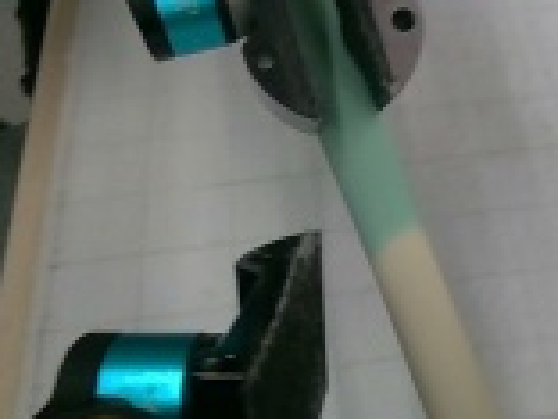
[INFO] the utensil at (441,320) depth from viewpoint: 11.1 cm
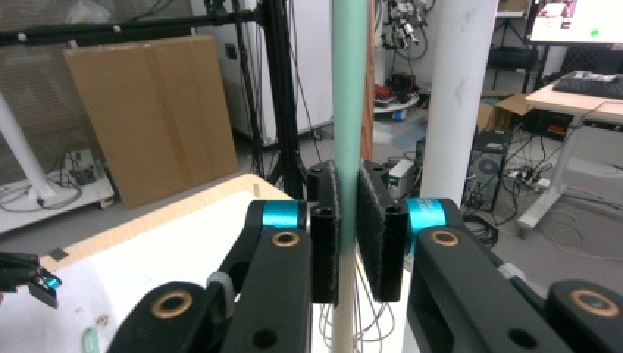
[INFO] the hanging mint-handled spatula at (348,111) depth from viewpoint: 9.0 cm
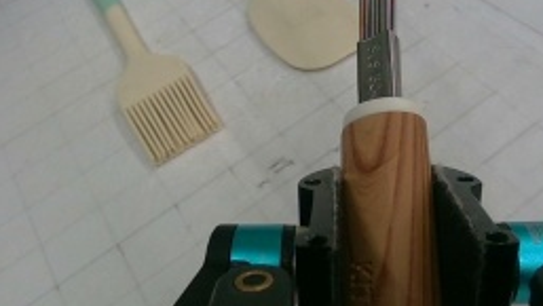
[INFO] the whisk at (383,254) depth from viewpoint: 7.5 cm
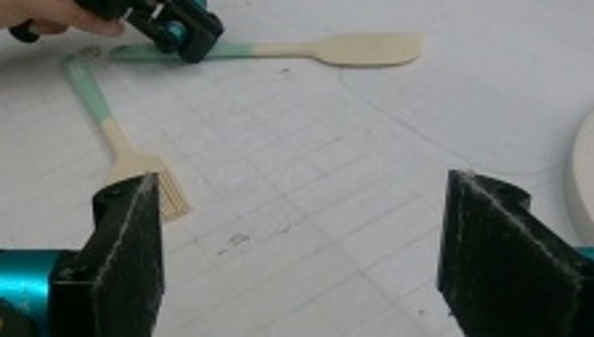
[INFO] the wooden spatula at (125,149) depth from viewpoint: 30.7 cm
